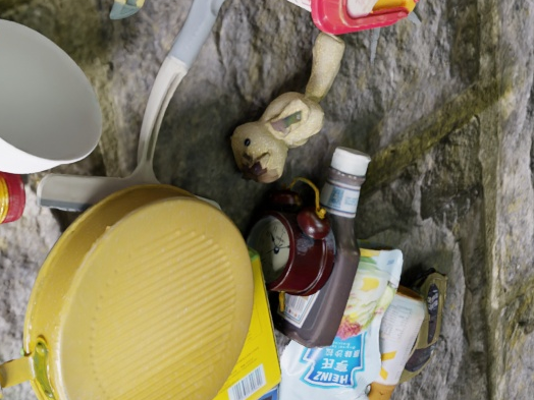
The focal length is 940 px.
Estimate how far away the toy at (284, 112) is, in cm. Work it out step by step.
Opposite edges: (344, 44), (236, 166)
Real size ≈ 14.9 cm
Apparent size = √((344 - 236)² + (166 - 44)²) = 163 px
Distance from the camera = focal length × real size / apparent size = 940 × 14.9 / 163 = 85.9 cm
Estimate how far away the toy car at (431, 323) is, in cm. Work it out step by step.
Opposite edges: (417, 276), (417, 375)
Real size ≈ 11.9 cm
Apparent size = 375 - 276 = 99 px
Distance from the camera = focal length × real size / apparent size = 940 × 11.9 / 99 = 113.0 cm
